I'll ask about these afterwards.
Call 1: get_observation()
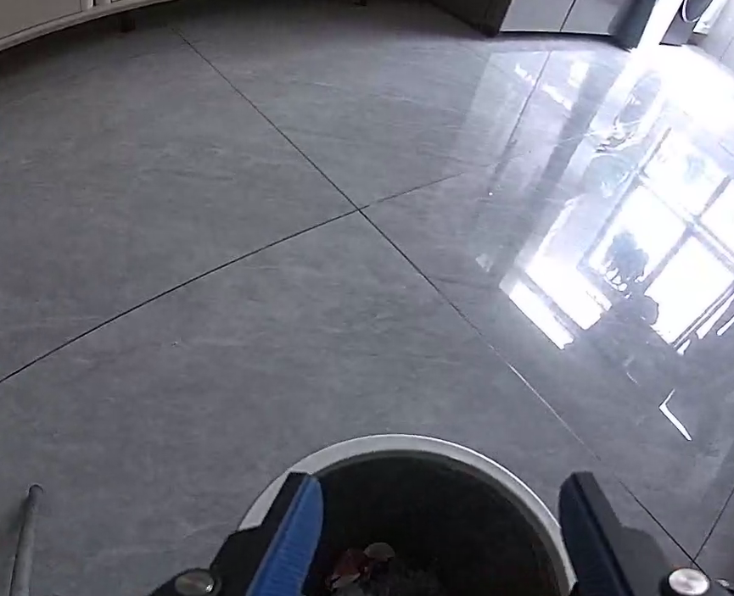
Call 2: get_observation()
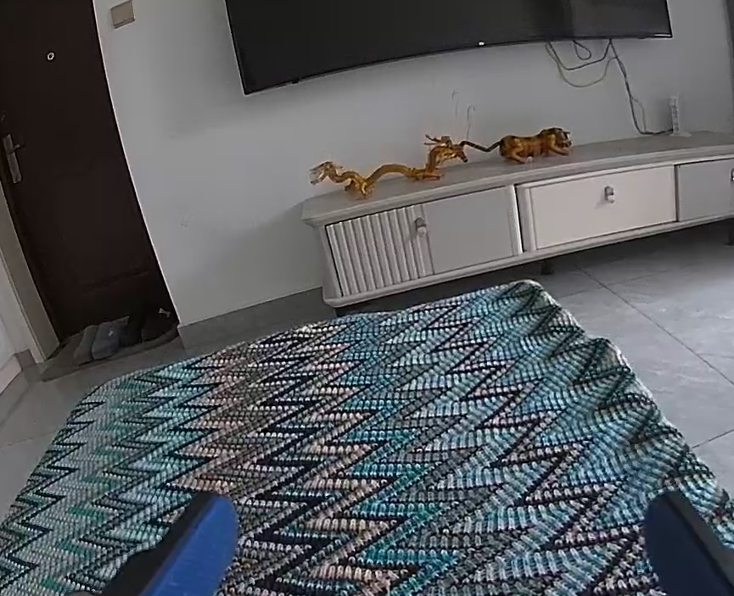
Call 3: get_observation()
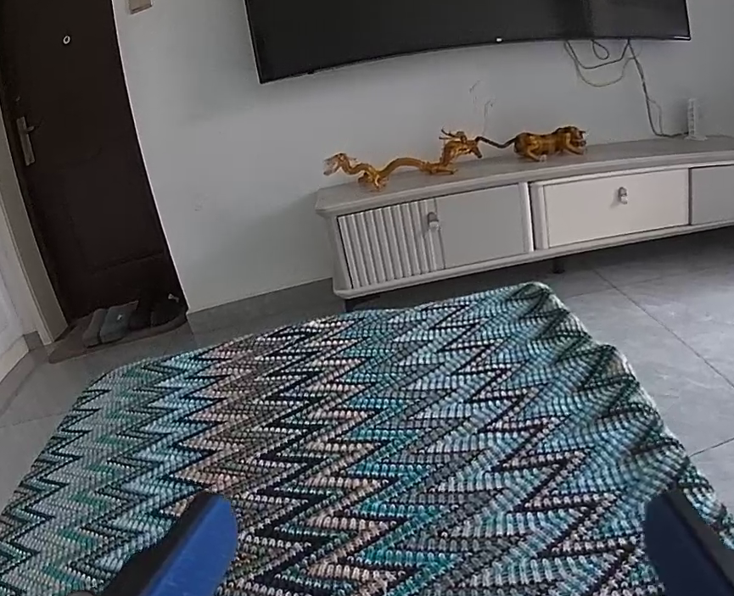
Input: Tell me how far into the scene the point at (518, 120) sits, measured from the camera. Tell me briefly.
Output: Approximately 170.4 cm.
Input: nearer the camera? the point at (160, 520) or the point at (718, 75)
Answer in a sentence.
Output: The closer one is the point at (160, 520).
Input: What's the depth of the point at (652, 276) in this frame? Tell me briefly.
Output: Approximately 157.8 cm.
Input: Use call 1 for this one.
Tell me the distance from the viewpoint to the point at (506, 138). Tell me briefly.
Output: Roughly 119.6 cm.
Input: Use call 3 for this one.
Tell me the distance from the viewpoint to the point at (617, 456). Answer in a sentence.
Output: The camera is 30.3 cm from the point at (617, 456).
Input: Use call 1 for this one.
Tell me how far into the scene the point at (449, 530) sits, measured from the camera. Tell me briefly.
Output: 40.9 cm from the camera.
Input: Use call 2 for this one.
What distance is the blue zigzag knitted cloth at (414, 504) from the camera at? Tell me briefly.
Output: Depth: 30.9 cm.
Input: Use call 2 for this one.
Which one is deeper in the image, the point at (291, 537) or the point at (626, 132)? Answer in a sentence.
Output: The point at (626, 132) is further away.
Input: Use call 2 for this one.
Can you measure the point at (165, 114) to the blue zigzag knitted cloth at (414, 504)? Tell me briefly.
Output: About 169.7 cm, straight-line.
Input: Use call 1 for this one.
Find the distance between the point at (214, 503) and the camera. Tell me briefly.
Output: 56.0 cm from the camera.
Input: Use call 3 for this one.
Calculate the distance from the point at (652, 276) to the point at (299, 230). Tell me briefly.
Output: Around 122.9 cm.
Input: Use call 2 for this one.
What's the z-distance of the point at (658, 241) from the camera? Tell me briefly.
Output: Estimated at 183.1 cm.
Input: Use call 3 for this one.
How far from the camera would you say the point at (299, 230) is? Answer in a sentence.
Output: The camera is 181.5 cm from the point at (299, 230).
